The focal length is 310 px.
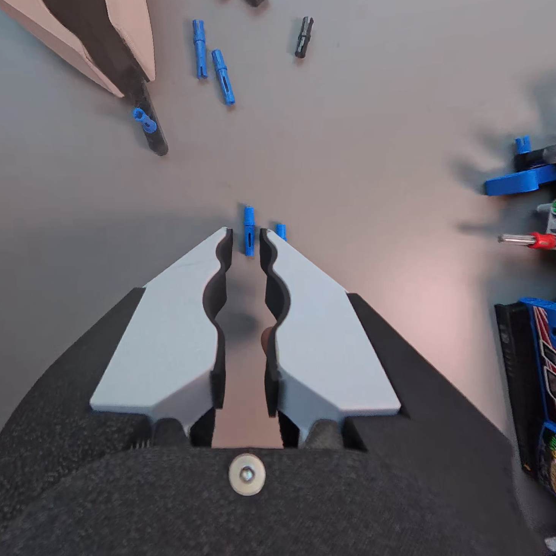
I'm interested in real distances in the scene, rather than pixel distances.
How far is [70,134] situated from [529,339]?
25.0 centimetres

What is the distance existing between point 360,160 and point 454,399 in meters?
0.118

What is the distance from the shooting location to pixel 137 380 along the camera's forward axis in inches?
2.64

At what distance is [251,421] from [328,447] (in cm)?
12.2

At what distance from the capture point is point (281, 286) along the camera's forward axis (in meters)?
0.100

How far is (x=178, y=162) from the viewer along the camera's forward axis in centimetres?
14.4

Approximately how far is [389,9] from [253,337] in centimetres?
17.2

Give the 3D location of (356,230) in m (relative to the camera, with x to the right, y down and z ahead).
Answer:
(0.038, -0.024, 0.160)

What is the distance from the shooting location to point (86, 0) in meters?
0.121

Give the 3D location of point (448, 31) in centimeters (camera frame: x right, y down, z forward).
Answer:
(8.0, -11.8, 14.8)

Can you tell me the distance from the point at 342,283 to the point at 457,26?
134 millimetres

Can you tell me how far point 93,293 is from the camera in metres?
0.149

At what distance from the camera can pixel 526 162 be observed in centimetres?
15.6

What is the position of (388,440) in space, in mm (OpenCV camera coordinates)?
(20, 30, 62)

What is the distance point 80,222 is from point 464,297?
201 mm

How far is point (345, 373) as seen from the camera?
7.3 cm

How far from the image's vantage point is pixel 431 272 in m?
0.167

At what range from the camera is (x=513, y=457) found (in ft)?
0.620
